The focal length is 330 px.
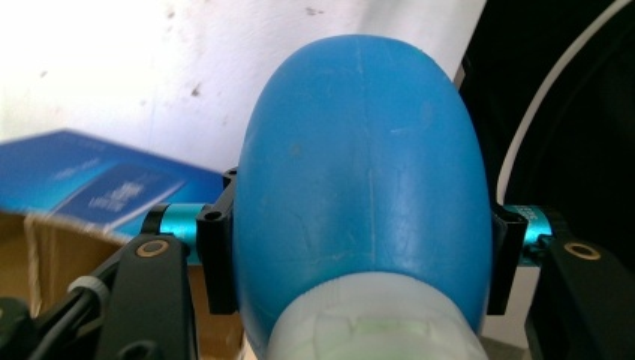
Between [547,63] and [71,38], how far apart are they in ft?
1.843

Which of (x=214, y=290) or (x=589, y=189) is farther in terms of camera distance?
(x=589, y=189)

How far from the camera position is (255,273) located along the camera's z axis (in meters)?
0.070

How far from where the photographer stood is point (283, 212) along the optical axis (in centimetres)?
6.9

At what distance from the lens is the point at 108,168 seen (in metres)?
0.296

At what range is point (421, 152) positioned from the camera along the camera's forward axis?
0.234 ft

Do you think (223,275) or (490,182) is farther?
(490,182)

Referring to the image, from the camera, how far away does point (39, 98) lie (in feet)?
1.116

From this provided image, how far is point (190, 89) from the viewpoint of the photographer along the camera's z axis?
13.41 inches

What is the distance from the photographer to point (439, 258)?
0.216 feet

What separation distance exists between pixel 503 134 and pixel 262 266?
19.47 inches

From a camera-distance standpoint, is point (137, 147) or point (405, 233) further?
point (137, 147)

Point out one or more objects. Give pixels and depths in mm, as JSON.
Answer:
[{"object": "box", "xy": [96, 180], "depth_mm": 269}, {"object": "bottle", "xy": [360, 167], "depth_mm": 69}]

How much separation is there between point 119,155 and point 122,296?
32.0 cm

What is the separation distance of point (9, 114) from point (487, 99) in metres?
0.597

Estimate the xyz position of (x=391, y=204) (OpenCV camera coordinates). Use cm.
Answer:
(1.5, 0.5, 6.7)

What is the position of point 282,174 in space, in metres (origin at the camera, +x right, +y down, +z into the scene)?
(-0.008, -0.001, 0.072)

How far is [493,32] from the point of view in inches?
17.75
